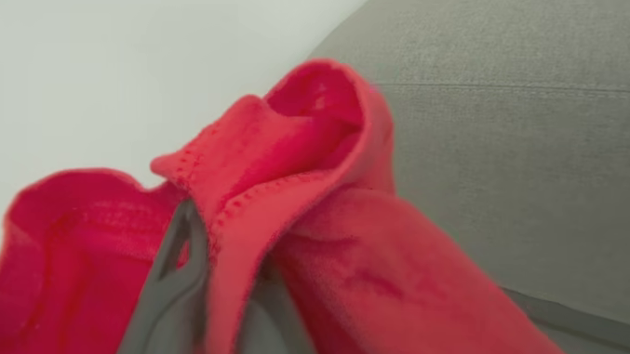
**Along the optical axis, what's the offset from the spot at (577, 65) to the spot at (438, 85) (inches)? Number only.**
2.2

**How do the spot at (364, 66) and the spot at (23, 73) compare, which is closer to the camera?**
spot at (23, 73)

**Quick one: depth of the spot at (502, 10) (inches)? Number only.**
17.5

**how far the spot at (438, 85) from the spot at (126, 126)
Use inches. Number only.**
11.8

